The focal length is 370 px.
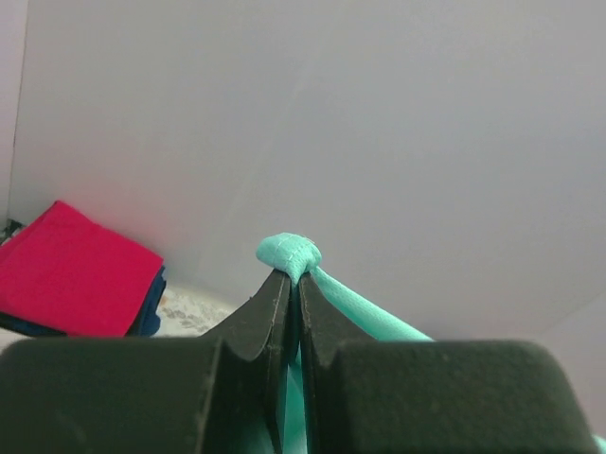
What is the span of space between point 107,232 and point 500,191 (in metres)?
0.745

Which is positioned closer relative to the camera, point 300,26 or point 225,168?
point 300,26

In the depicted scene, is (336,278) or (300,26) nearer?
(300,26)

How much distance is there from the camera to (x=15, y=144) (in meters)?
0.624

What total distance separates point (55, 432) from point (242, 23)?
0.589 meters

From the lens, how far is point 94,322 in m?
0.578

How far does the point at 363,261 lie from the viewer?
2.554ft

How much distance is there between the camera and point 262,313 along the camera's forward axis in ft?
0.307

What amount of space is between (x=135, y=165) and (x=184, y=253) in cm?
20.3

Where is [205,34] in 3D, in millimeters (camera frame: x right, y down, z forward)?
(-130, -283, 533)

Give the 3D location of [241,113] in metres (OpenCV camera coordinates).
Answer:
(-0.087, -0.190, 0.600)

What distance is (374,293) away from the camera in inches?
32.77

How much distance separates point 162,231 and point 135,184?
10.5 cm

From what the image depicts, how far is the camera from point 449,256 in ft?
2.544

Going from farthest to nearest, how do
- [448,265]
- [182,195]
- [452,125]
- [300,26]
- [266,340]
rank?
[448,265] → [182,195] → [452,125] → [300,26] → [266,340]

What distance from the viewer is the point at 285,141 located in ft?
2.061

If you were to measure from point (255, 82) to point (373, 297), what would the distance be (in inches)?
20.52

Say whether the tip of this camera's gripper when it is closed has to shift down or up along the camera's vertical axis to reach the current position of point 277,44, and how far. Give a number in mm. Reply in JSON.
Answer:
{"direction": "up", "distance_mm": 291}

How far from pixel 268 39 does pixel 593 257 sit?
788 mm

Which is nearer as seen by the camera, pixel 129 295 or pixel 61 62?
pixel 61 62

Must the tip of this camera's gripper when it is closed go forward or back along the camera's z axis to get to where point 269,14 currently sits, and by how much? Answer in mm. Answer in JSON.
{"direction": "forward", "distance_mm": 371}

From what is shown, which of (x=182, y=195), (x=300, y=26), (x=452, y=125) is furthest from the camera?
(x=182, y=195)

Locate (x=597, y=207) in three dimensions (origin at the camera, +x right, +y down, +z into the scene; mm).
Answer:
(585, -44, 709)

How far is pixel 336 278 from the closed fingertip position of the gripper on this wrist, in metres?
0.666

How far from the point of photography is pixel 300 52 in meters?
0.550

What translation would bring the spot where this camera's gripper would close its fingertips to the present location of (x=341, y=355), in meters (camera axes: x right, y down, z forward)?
(0.005, -0.007, -0.117)

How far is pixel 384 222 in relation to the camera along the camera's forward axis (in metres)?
0.725
